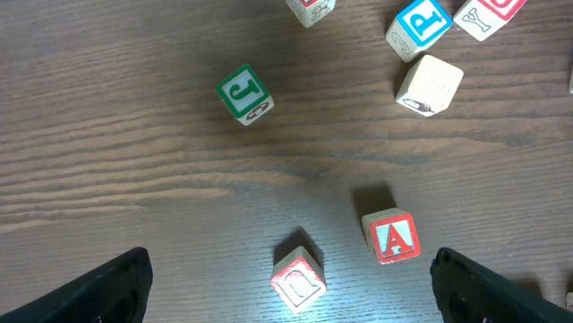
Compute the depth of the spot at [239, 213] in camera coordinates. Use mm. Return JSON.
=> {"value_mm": 234}
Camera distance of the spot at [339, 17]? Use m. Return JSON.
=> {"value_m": 0.236}
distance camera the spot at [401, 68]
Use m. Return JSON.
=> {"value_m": 0.232}
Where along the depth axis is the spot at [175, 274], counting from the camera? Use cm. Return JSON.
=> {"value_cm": 23.5}
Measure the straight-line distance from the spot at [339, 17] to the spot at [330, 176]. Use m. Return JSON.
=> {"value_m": 0.129}
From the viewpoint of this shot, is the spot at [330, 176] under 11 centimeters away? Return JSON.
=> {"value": false}
